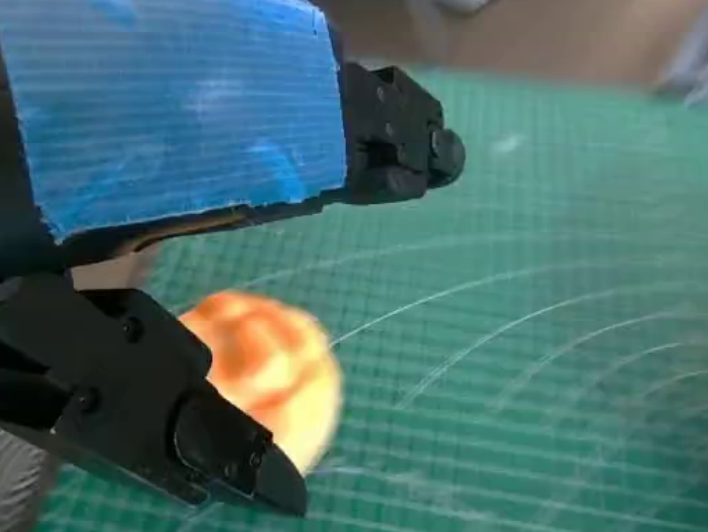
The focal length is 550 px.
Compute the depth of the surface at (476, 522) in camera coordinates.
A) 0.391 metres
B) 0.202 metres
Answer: B
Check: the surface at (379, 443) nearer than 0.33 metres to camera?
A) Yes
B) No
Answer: A
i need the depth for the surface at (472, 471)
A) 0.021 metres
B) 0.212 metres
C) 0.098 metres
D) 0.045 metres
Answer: B
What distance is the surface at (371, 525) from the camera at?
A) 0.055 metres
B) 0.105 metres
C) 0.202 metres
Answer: C
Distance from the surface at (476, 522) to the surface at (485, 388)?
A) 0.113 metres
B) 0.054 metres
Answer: B
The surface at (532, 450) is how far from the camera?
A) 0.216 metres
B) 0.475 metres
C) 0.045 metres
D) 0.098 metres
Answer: A
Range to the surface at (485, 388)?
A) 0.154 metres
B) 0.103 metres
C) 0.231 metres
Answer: C
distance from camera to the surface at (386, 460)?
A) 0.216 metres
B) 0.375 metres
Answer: A
